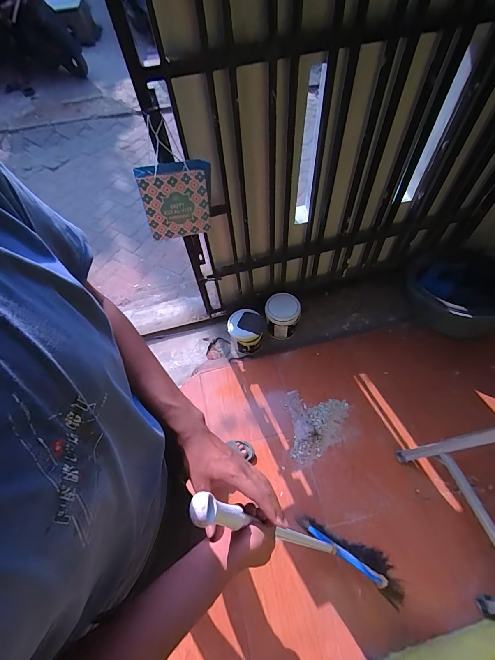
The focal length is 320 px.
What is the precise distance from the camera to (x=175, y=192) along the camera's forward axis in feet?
3.078

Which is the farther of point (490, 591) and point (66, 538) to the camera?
point (490, 591)

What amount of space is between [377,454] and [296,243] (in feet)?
3.389

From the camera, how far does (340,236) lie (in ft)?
5.031

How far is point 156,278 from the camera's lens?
2.019 m

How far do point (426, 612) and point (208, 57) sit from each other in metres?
1.769

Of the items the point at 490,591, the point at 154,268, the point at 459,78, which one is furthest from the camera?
the point at 154,268

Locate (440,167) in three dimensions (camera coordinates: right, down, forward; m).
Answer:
(0.947, -0.796, 1.556)

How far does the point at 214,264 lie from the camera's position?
145.2 cm

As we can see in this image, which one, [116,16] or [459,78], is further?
[459,78]

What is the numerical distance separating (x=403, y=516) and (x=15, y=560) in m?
1.460

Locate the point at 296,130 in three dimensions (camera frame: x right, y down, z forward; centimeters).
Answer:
(15.2, -61.9, 98.4)

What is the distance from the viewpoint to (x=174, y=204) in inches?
37.82

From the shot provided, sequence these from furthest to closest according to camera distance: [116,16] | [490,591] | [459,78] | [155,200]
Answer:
[459,78]
[490,591]
[155,200]
[116,16]

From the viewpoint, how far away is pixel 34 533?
0.604ft

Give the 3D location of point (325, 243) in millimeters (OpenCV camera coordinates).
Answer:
(384, -424, 1562)

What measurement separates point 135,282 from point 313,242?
112.2cm

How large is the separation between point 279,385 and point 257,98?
1.167m

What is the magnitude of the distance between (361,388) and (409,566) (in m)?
0.693

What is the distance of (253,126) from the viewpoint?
3.380ft

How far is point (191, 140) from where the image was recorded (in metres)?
1.052

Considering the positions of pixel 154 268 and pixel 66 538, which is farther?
pixel 154 268

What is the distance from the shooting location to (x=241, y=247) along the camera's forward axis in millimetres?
1425
